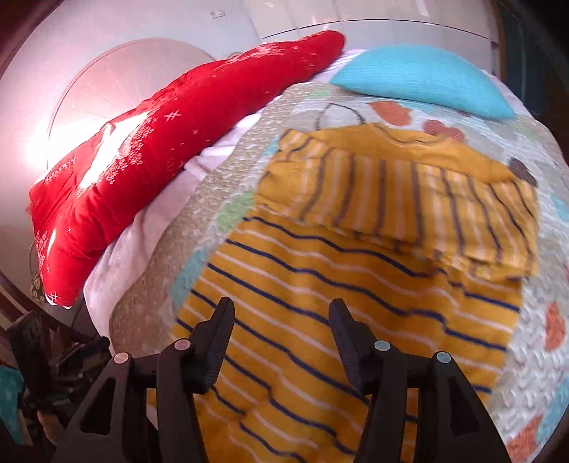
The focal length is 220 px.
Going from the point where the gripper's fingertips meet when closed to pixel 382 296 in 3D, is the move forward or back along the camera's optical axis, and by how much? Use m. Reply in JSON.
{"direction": "forward", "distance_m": 0.046}

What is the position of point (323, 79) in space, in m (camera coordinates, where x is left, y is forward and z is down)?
(-0.158, 0.628, -0.614)

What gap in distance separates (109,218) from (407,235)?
0.57 m

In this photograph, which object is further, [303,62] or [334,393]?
[303,62]

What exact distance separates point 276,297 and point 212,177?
29.2 centimetres

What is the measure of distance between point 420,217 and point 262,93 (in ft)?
1.86

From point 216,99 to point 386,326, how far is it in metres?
0.59

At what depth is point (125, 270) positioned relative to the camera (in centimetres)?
36.1

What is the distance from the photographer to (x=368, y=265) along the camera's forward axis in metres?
0.19

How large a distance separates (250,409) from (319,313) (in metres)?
0.11

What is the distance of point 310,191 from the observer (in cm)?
26.9

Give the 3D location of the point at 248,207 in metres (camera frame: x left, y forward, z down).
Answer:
(0.050, 0.328, -0.057)

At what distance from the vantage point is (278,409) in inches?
5.32

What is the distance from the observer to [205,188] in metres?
0.38

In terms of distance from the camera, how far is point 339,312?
9.4 cm

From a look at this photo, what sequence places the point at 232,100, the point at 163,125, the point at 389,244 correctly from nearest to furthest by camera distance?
the point at 389,244, the point at 163,125, the point at 232,100

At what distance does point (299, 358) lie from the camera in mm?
158

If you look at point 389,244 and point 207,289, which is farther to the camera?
point 207,289

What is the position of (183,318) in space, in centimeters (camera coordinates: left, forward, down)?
(11.4, 22.5, 8.5)

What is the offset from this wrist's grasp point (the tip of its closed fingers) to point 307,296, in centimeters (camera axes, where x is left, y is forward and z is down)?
(-2.3, 6.8, 1.2)

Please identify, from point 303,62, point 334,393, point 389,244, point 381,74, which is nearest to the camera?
point 334,393

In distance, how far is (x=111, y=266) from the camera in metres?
0.39

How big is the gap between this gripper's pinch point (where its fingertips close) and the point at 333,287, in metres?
0.08

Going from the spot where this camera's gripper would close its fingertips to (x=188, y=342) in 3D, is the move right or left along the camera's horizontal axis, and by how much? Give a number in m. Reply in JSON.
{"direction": "left", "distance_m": 0.037}

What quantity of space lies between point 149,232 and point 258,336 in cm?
34.1

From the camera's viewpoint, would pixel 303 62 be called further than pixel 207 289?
Yes

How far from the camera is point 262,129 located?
0.45 metres
